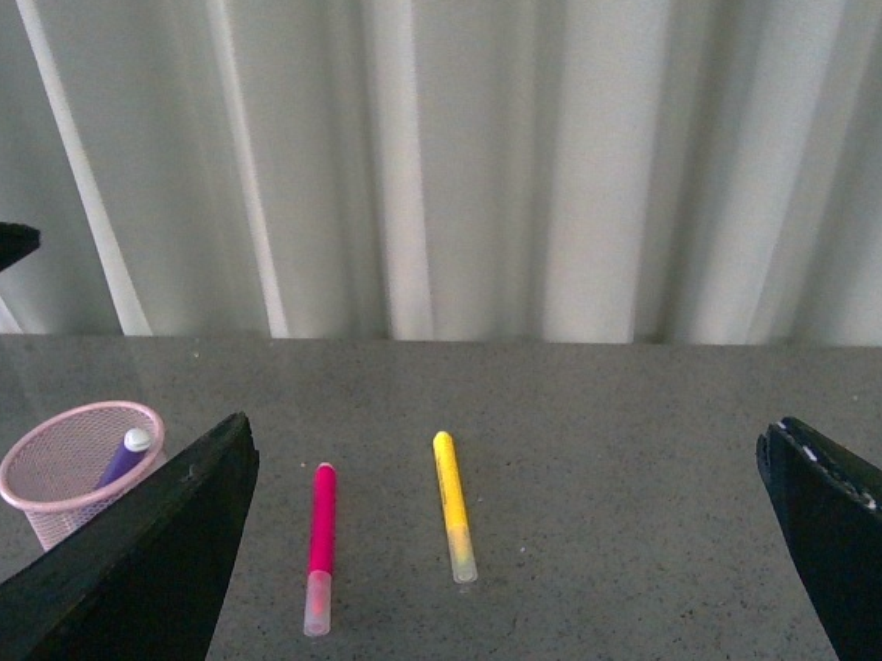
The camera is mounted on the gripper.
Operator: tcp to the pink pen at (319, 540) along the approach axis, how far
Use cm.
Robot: about 20.3 cm
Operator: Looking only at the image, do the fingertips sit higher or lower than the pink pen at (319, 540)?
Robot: higher
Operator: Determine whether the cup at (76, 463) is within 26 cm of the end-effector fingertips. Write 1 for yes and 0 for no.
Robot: 0
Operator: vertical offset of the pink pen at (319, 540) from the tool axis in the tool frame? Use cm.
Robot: down 28.4 cm
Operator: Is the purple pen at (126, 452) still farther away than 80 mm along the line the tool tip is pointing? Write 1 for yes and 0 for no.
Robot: 1
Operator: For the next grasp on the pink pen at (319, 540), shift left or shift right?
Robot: left
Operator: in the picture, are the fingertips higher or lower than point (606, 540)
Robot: higher
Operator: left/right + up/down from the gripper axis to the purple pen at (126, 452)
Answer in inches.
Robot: left 8.0 in / down 7.8 in
